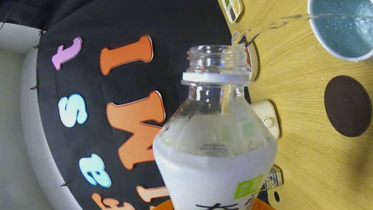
Q1. I need to know if the uncapped bottle at x=212, y=158 is closer than 13 cm to the camera.
A1. yes

Q2. I need to know if the spot at x=308, y=25 is closer than 10 cm to the camera.
A2. no

Q3. I need to know if the spot at x=210, y=187 is closer than 3.2 cm to the camera.
A3. no

Q4. I need to know if the spot at x=287, y=18 is closer than 12 cm to the camera.
A4. no

Q5. I need to know if the spot at x=256, y=154 is closer than 10 cm to the camera.
A5. yes

Q6. I need to know if the spot at x=124, y=91 is closer than 160 cm to the camera.
A6. yes

Q7. Tell me how far into the scene the spot at x=182, y=162 sits, measured from the camera.
A7. 6.5 cm

Q8. What's the distance to the spot at x=88, y=128 from the camera position?
A8. 83.1 cm

